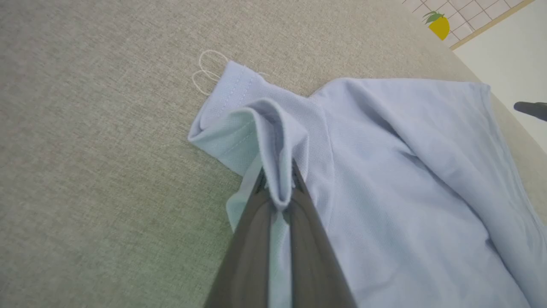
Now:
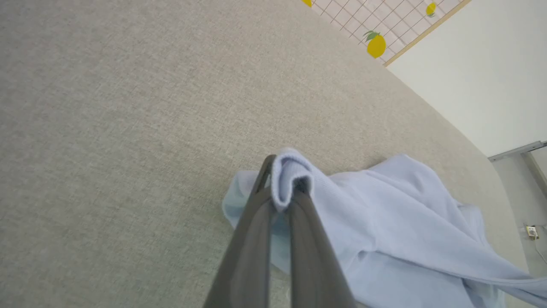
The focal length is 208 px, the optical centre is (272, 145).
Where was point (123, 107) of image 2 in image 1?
[152, 102]
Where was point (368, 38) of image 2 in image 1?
[429, 20]
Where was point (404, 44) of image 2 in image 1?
[472, 30]
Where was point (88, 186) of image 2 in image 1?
[107, 203]
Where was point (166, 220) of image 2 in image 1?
[197, 249]
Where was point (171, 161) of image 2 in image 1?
[207, 174]
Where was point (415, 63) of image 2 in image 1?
[479, 53]
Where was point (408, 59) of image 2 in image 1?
[471, 47]
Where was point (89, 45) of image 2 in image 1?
[115, 20]
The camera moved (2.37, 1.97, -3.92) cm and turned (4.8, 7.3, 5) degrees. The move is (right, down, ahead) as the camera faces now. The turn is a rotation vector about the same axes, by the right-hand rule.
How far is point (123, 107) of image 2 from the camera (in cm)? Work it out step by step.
In image 1: (152, 102)
Lens distortion: small
With the camera's turn undone = (152, 102) rotated by (-4.8, -7.3, -5) degrees = (113, 129)
Parallax in y = 129 - 107 = 22 px
Pixels from centre = 129 - 145 = -16 px
Depth = (focal length × move down - pixels from centre × move ahead) / parallax = (208 × 1.97 - (-16) × (-3.92)) / 22 = (409.76 - 62.72) / 22 = 347.04 / 22 = 15.8 cm
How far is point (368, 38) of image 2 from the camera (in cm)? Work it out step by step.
In image 1: (429, 20)
Lens distortion: too large to triangulate
Depth ≈ 83.3 cm
